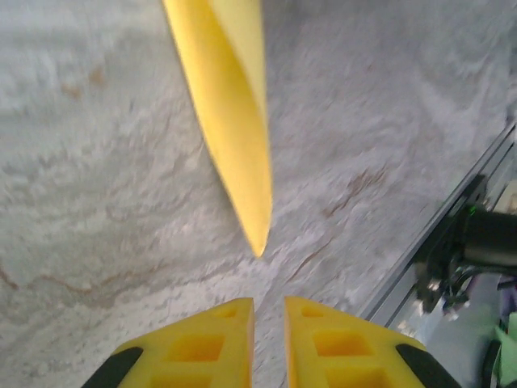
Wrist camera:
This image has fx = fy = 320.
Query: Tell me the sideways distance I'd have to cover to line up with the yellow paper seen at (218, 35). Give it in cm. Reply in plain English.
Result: For the yellow paper seen at (218, 35): 1.7 cm left.
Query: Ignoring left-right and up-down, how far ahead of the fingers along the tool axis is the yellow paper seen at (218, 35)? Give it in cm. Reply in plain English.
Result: Roughly 4.9 cm.
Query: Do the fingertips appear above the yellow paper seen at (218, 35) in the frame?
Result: No.
